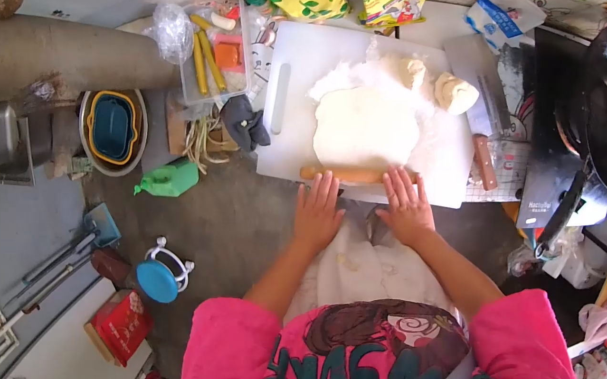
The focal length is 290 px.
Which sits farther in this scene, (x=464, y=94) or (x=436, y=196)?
(x=436, y=196)

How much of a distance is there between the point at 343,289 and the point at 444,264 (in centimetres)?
17.5

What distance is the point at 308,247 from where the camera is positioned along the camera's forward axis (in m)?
0.53

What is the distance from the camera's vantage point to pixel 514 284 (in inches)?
51.57

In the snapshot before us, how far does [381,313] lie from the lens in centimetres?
28.9

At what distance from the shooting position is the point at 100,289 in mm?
1471

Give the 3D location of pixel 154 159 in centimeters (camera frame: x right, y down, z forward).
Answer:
(-61.8, -11.2, 109.1)

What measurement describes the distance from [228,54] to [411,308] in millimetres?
535

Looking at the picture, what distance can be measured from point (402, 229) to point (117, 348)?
182.9 cm

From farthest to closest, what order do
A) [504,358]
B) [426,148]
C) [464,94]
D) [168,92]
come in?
[168,92] > [426,148] > [464,94] > [504,358]

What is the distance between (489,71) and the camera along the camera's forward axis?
473 mm

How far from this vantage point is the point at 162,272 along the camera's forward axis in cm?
131.3

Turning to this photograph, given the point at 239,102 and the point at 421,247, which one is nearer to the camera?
the point at 421,247

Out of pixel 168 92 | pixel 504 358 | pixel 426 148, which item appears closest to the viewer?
pixel 504 358

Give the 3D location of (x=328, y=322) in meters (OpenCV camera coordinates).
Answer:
(0.024, 0.149, 0.302)

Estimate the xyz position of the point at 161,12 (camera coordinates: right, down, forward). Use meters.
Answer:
(-0.283, -0.326, 0.437)

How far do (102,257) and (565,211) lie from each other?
2188mm

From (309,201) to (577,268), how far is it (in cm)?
136.4

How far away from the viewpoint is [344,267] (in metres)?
0.44

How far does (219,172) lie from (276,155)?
0.84m

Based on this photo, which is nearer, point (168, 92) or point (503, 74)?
point (503, 74)

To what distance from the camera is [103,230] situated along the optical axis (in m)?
1.44

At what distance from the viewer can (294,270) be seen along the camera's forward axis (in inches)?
18.87
